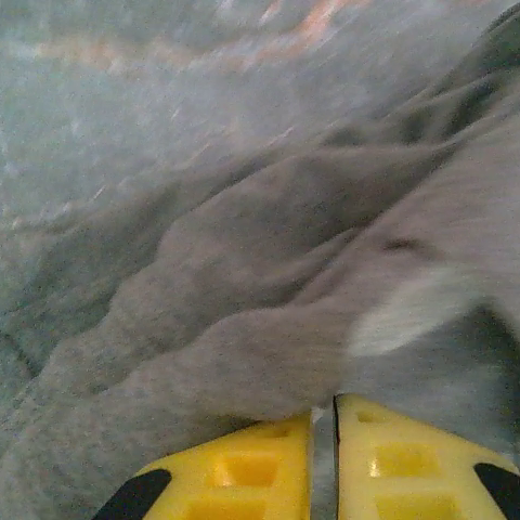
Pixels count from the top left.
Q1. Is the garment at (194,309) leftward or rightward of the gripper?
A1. Left.

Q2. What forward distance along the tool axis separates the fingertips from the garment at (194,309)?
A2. 0.031 m.

